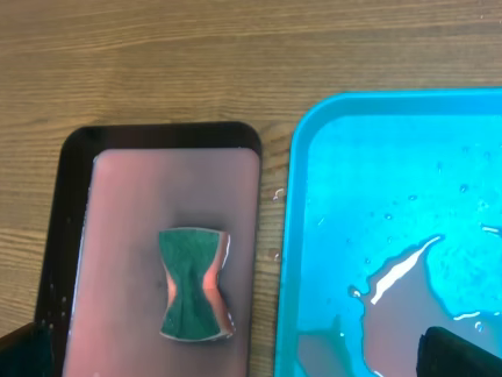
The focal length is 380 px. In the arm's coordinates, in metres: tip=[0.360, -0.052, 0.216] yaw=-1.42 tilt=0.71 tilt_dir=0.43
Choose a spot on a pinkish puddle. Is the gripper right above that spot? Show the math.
Pinkish puddle: pixel (391, 348)
Where the gripper would land: (295, 311)
Error right in the picture ≈ 0.071 m
Error up in the picture ≈ -0.026 m
Picture right, in the arm's axes = (cos(yaw), sin(yaw)) = (cos(-1.42), sin(-1.42)) = (0.150, -0.989)
Picture up, in the arm's axes = (-sin(yaw), cos(yaw)) = (0.989, 0.150)
Move = error right × picture right + error up × picture up = 0.071 × (0.150, -0.989) + (-0.026) × (0.989, 0.150) = (-0.015, -0.074) m
New position = tip + move = (0.360, -0.052) + (-0.015, -0.074) = (0.345, -0.126) m
Distance to move = √((-0.015)² + (-0.074)²) = 0.076 m
Lined up (within 0.02 m)? 0.076 ≥ 0.02, so no
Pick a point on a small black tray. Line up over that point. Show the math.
Small black tray: pixel (70, 233)
Where the gripper would land: (295, 311)
Error right in the picture ≈ -0.204 m
Error up in the picture ≈ 0.066 m
Picture right, in the arm's axes = (cos(yaw), sin(yaw)) = (cos(-1.42), sin(-1.42)) = (0.150, -0.989)
Picture up, in the arm's axes = (-sin(yaw), cos(yaw)) = (0.989, 0.150)
Move = error right × picture right + error up × picture up = -0.204 × (0.150, -0.989) + 0.066 × (0.989, 0.150) = (0.035, 0.212) m
New position = tip + move = (0.360, -0.052) + (0.035, 0.212) = (0.395, 0.160) m
Distance to move = √(0.035² + 0.212²) = 0.215 m
Already lined up (within 0.02 m)? 0.215 ≥ 0.02, so no
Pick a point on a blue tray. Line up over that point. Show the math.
Blue tray: pixel (294, 210)
Where the gripper would land: (295, 311)
Error right in the picture ≈ 0.001 m
Error up in the picture ≈ 0.081 m
Picture right, in the arm's axes = (cos(yaw), sin(yaw)) = (cos(-1.42), sin(-1.42)) = (0.150, -0.989)
Picture up, in the arm's axes = (-sin(yaw), cos(yaw)) = (0.989, 0.150)
Move = error right × picture right + error up × picture up = 0.001 × (0.150, -0.989) + 0.081 × (0.989, 0.150) = (0.080, 0.011) m
New position = tip + move = (0.360, -0.052) + (0.080, 0.011) = (0.440, -0.041) m
Distance to move = √(0.080² + 0.011²) = 0.081 m
Already lined up (within 0.02 m)? 0.081 ≥ 0.02, so no
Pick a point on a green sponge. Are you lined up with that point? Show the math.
Green sponge: pixel (195, 285)
Where the gripper would land: (295, 311)
Error right in the picture ≈ -0.077 m
Error up in the picture ≈ 0.020 m
Picture right, in the arm's axes = (cos(yaw), sin(yaw)) = (cos(-1.42), sin(-1.42)) = (0.150, -0.989)
Picture up, in the arm's axes = (-sin(yaw), cos(yaw)) = (0.989, 0.150)
Move = error right × picture right + error up × picture up = -0.077 × (0.150, -0.989) + 0.020 × (0.989, 0.150) = (0.008, 0.079) m
New position = tip + move = (0.360, -0.052) + (0.008, 0.079) = (0.368, 0.027) m
Distance to move = √(0.008² + 0.079²) = 0.079 m
Lined up (within 0.02 m)? 0.079 ≥ 0.02, so no
